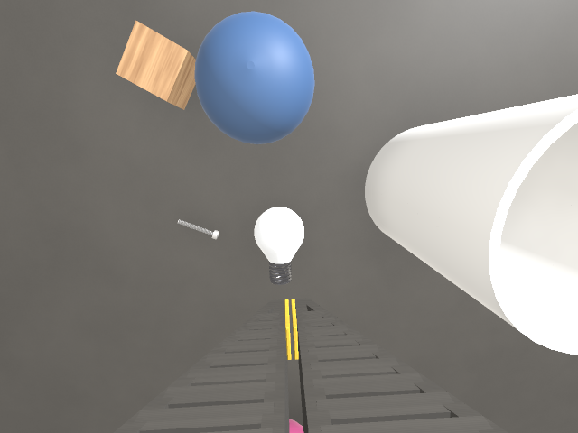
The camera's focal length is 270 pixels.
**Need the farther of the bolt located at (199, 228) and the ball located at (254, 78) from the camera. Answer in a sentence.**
Between the bolt located at (199, 228) and the ball located at (254, 78), the object deeper in the scene is the bolt.

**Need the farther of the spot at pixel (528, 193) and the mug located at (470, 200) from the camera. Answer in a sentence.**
Between the spot at pixel (528, 193) and the mug located at (470, 200), the object deeper in the scene is the spot at pixel (528, 193).

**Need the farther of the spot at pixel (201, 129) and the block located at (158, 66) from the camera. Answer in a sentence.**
Between the spot at pixel (201, 129) and the block located at (158, 66), the object deeper in the scene is the spot at pixel (201, 129).

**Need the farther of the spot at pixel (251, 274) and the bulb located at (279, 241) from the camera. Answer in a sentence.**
Between the spot at pixel (251, 274) and the bulb located at (279, 241), the object deeper in the scene is the spot at pixel (251, 274).

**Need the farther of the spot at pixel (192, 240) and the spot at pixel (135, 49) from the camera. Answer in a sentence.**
Between the spot at pixel (192, 240) and the spot at pixel (135, 49), the object deeper in the scene is the spot at pixel (192, 240).

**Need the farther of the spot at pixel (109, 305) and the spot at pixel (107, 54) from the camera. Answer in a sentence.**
Between the spot at pixel (109, 305) and the spot at pixel (107, 54), the object deeper in the scene is the spot at pixel (109, 305).

